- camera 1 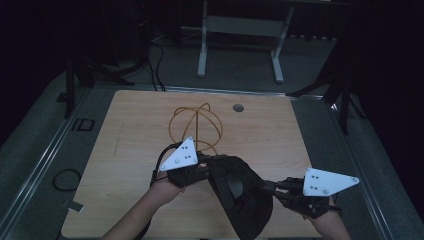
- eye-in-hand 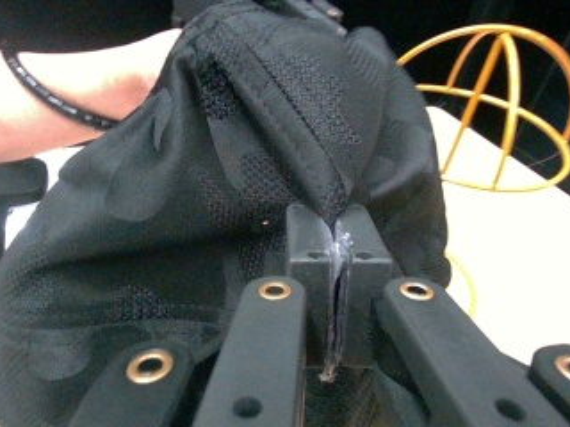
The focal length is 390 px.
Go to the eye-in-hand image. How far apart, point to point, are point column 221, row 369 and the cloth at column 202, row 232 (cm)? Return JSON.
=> {"value_cm": 6.6}
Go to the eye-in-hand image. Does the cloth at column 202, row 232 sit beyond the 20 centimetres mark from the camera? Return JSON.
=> {"value": false}
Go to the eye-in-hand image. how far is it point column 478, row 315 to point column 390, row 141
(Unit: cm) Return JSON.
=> {"value_cm": 32.0}
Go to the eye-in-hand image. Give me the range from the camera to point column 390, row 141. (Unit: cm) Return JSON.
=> {"value_cm": 14.7}
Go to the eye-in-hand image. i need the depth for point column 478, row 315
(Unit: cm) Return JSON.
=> {"value_cm": 39.2}
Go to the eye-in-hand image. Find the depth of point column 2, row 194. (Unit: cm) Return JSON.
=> {"value_cm": 52.8}
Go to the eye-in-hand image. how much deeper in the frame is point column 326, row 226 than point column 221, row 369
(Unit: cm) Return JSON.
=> {"value_cm": 4.6}
